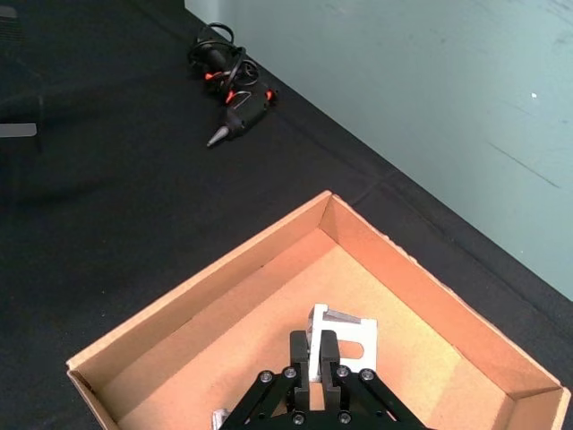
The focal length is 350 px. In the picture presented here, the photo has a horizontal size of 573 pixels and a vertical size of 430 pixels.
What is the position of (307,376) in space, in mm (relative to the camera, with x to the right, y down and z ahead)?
(9, 63, 138)

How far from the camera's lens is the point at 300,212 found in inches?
10.03

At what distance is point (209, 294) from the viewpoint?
22.6 centimetres

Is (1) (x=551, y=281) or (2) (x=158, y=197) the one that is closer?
(2) (x=158, y=197)

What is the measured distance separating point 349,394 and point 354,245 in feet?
0.525

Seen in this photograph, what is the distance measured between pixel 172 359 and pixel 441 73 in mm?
572

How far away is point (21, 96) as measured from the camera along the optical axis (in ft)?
1.072

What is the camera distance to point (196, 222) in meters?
0.280

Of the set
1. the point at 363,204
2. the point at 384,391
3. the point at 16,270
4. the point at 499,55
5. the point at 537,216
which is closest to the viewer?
the point at 384,391

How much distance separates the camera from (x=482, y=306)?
0.286 metres

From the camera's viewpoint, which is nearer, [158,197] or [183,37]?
[158,197]

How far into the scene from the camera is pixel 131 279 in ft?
0.780

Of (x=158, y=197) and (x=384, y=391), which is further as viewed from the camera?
(x=158, y=197)

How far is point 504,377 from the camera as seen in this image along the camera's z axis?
237mm

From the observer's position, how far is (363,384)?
131 millimetres

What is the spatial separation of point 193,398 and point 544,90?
1.843 ft

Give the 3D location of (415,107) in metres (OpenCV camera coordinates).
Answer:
(0.230, -0.191, 0.621)

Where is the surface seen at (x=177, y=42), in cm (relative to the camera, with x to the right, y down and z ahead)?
(-13.9, -22.3, 45.0)

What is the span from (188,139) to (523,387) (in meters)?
0.330

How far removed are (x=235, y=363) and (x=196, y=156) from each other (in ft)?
0.624

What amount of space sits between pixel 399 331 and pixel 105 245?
22.0cm

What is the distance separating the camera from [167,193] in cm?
29.2

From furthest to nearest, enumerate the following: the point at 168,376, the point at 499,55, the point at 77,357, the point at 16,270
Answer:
the point at 499,55
the point at 16,270
the point at 168,376
the point at 77,357
